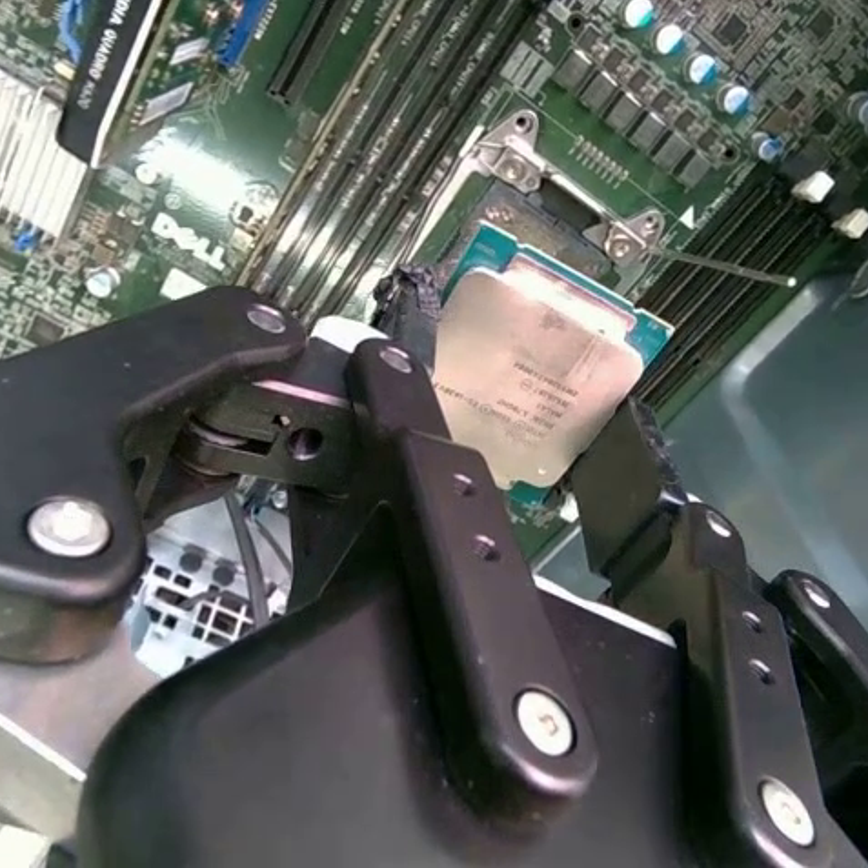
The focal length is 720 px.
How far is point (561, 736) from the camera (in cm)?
6.3
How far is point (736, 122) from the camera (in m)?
0.234
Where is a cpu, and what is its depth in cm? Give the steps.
Position in the image: (543, 381)
Edges: (440, 320), (608, 418)
Apparent size = √((608 − 440)² + (418 − 320)²) = 194 px
Actual size ≈ 4.2 cm
Depth = focal length × actual size ÷ apparent size = 720 × 4.2 ÷ 194 = 15.6 cm
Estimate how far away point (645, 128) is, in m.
0.229
